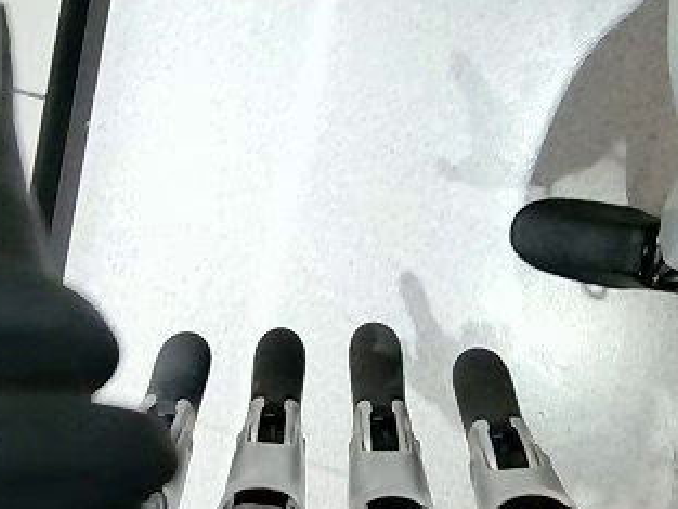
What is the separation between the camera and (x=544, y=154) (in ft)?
1.872

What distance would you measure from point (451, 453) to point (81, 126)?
1.531 feet

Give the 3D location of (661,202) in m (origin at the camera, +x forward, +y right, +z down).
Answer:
(0.550, 0.250, -0.041)

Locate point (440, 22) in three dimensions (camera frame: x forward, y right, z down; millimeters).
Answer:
(592, 88, -202)

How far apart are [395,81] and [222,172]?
186 millimetres

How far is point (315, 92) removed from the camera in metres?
0.623

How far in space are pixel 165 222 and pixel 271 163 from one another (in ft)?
0.414

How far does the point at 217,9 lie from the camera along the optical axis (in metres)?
0.650

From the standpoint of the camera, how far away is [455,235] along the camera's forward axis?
58.7 centimetres

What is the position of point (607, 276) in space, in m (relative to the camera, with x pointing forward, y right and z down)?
(0.542, 0.206, 0.016)

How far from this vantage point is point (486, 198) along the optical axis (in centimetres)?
58.1

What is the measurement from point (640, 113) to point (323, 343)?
0.323 m

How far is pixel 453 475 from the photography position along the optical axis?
588 millimetres

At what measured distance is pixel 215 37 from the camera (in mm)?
651

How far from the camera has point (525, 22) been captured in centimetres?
57.2

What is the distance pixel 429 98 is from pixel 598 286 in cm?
20.9

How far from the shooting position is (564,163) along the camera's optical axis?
1.864ft

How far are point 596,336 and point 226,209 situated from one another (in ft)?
1.124
